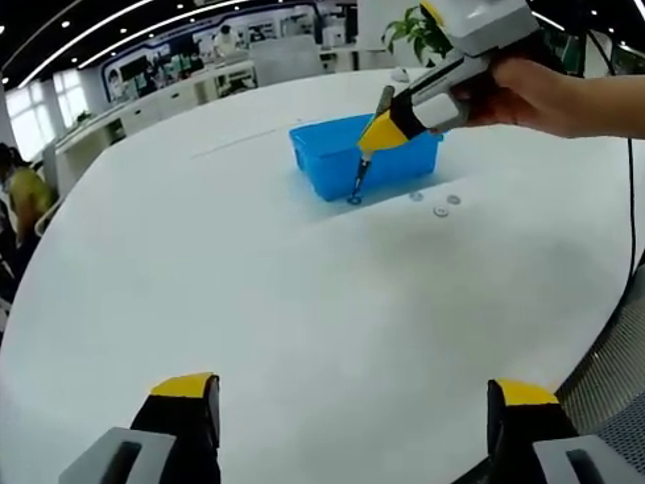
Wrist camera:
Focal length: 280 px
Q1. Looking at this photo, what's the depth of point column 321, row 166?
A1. Its depth is about 28.2 cm.

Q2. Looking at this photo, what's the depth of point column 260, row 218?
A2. Its depth is about 30.3 cm.

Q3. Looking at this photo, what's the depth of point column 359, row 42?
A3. Its depth is about 233.9 cm.

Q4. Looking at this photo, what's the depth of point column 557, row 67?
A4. Its depth is about 12.1 cm.

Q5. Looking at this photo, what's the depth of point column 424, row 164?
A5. Its depth is about 32.1 cm.

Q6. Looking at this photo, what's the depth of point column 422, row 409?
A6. Its depth is about 14.1 cm.

